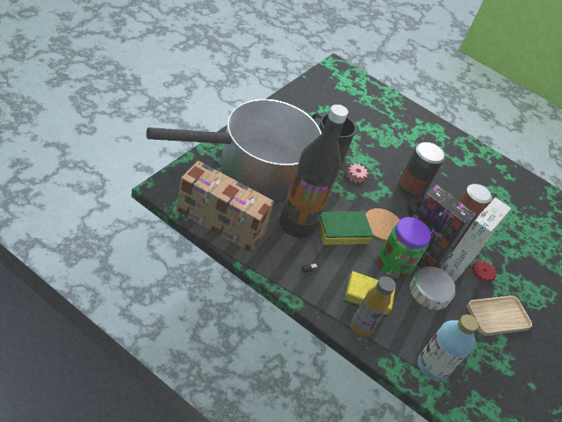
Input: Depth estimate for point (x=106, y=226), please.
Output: 1.96 meters, roughly.
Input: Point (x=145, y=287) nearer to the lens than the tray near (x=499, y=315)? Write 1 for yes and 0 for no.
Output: 0
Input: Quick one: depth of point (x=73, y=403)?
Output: Roughly 0.99 meters.
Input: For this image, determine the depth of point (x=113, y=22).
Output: About 2.70 meters.
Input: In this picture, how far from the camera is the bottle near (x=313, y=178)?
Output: 1.13 meters from the camera.
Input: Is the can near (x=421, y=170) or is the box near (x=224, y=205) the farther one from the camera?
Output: The can.
